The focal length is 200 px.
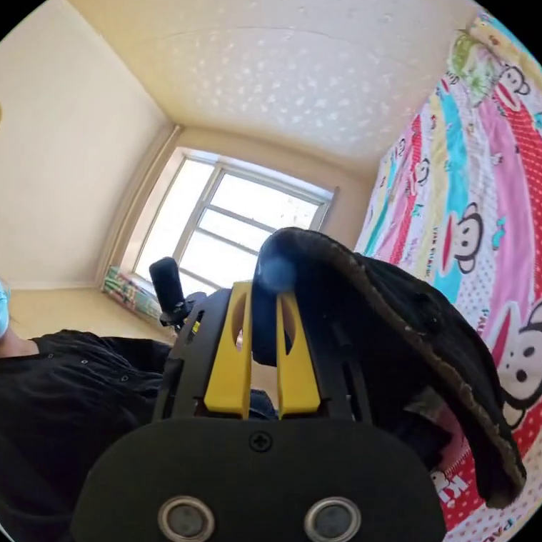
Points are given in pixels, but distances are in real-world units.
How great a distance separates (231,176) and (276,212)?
0.807 m

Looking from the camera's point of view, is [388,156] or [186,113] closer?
[388,156]

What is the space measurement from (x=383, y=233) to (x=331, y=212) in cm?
103.8

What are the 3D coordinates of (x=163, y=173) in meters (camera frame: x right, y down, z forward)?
(-1.405, -1.326, 2.285)

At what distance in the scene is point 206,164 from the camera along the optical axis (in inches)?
96.94

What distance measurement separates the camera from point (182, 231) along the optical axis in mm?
2366

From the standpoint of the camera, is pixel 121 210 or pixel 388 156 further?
pixel 121 210

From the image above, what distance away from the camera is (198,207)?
236.2cm

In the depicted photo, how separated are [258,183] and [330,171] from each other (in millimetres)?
883

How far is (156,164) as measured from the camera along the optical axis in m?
2.183

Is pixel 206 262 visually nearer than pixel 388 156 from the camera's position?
No

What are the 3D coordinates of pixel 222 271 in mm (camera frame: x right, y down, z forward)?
(-574, 4, 2321)

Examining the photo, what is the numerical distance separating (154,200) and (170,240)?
0.624m

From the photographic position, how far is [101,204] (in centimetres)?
187.6

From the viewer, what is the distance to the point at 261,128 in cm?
190.3

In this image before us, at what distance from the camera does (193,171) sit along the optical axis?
2485 millimetres

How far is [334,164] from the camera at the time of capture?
1995 mm

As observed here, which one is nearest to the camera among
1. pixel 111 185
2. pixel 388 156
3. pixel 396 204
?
pixel 396 204

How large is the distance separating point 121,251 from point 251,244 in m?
1.748

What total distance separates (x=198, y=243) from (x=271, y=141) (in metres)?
1.509

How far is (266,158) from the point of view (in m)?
2.130

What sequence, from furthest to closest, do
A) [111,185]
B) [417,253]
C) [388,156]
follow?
[111,185]
[388,156]
[417,253]
